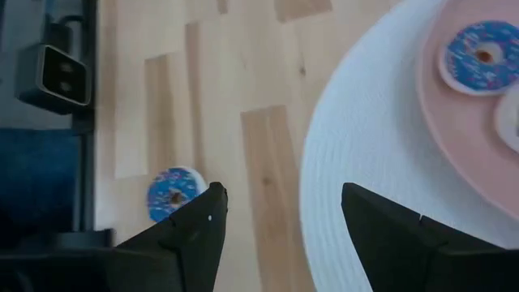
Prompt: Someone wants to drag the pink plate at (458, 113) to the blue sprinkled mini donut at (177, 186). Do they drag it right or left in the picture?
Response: left

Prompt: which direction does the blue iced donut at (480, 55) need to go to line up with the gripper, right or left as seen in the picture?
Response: left

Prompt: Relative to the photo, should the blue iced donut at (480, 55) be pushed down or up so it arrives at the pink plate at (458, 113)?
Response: down

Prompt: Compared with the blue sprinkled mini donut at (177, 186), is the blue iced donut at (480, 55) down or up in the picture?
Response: up

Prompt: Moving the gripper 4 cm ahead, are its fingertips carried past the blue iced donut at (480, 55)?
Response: No

